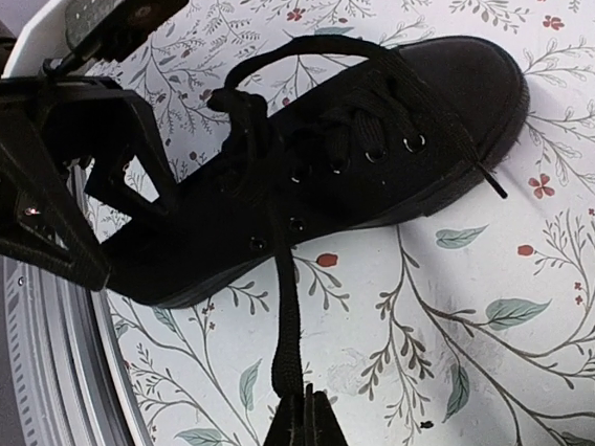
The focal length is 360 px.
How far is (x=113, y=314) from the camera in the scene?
0.745ft

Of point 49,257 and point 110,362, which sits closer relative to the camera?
point 49,257

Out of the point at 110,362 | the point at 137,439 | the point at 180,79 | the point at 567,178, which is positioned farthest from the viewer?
the point at 180,79

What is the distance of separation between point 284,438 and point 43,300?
1.006ft

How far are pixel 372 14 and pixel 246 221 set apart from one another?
7.56 inches

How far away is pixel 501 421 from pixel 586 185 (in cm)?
12.3

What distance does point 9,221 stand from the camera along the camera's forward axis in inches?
4.84

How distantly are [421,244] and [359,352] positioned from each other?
0.060 meters

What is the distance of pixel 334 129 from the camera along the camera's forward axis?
0.523 ft

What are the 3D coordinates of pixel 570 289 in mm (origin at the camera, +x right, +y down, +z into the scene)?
(126, 31, 130)

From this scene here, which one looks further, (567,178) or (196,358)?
(196,358)

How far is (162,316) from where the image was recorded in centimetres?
20.9

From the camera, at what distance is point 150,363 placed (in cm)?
20.1

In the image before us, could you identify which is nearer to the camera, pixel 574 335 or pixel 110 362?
pixel 574 335

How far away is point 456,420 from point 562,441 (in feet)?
0.175

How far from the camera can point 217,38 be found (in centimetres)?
30.2

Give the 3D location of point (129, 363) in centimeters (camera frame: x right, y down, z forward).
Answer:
(-11.2, 9.3, 20.7)

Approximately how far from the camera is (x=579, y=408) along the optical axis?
4.29 inches

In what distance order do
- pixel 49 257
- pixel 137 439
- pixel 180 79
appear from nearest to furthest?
pixel 49 257 → pixel 137 439 → pixel 180 79

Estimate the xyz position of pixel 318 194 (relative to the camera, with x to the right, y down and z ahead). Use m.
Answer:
(0.010, -0.013, 0.161)

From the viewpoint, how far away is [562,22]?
174 millimetres

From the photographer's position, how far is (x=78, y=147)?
6.65 inches

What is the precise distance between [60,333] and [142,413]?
0.117m
